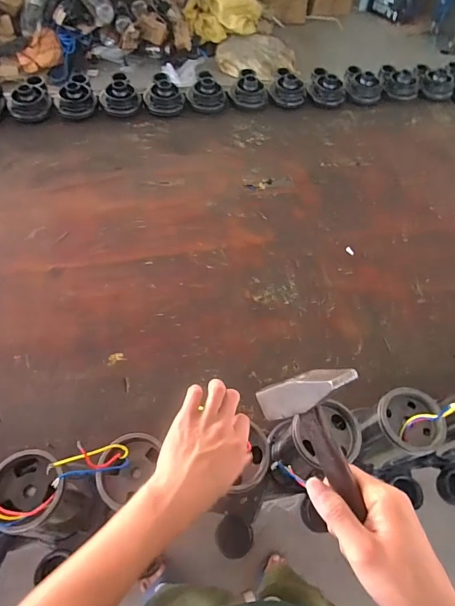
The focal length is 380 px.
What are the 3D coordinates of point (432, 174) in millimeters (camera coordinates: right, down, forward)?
(593, -372, 1103)

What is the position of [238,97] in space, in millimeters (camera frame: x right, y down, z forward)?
(33, -644, 1196)

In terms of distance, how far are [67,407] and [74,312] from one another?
0.195 meters

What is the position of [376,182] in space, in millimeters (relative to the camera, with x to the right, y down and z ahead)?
(415, -336, 1060)

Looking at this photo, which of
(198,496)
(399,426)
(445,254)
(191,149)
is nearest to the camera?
(198,496)

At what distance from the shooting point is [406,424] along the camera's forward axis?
538mm

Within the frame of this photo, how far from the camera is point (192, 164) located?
1.042 m

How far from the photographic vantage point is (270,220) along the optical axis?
957mm

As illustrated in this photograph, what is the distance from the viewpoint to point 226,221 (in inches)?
36.98

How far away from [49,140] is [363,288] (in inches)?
36.73

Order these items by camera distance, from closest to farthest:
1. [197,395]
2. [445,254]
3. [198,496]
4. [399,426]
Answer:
[198,496], [197,395], [399,426], [445,254]

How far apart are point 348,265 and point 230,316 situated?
319 mm

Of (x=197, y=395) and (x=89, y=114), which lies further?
(x=89, y=114)

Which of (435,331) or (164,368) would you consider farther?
(435,331)

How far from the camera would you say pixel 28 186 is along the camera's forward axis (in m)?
0.968

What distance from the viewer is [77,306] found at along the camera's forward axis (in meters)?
0.793

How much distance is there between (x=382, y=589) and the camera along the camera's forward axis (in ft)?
0.931

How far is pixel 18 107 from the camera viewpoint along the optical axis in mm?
1083

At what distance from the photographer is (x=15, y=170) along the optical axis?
0.996m

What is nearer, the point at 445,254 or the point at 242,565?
the point at 445,254

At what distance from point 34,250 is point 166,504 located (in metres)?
0.703

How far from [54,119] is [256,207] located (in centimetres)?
67.9

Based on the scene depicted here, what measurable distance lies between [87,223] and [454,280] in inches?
34.73
